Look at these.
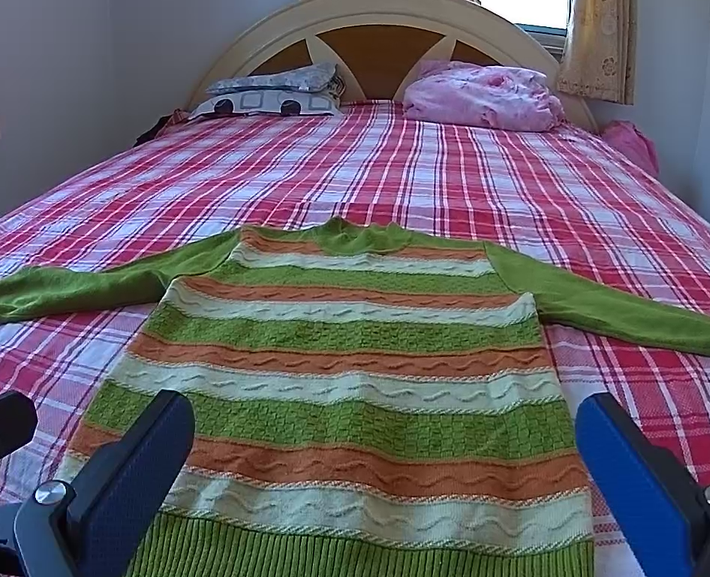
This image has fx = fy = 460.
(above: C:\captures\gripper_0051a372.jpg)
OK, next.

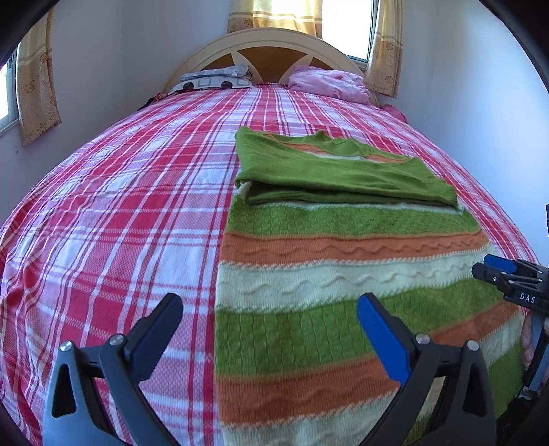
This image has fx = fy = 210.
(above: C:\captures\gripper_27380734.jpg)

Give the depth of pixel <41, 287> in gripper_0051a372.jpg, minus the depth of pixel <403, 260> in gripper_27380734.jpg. 31.6 centimeters
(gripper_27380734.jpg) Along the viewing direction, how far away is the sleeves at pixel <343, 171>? approx. 27.5 centimeters
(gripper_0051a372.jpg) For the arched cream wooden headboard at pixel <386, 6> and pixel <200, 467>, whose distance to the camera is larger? the arched cream wooden headboard at pixel <386, 6>
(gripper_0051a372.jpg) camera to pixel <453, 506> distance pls approx. 27.9 centimeters
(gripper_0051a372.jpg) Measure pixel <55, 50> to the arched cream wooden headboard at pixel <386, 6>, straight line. approx. 148.3 centimeters
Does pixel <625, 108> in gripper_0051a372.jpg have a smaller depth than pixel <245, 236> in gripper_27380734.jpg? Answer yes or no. no
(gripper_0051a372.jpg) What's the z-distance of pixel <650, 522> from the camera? approx. 7.0 centimeters
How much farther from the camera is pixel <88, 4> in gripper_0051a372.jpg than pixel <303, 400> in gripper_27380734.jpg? 153.0 centimeters
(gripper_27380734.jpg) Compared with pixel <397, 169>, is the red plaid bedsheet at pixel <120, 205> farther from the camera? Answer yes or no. no
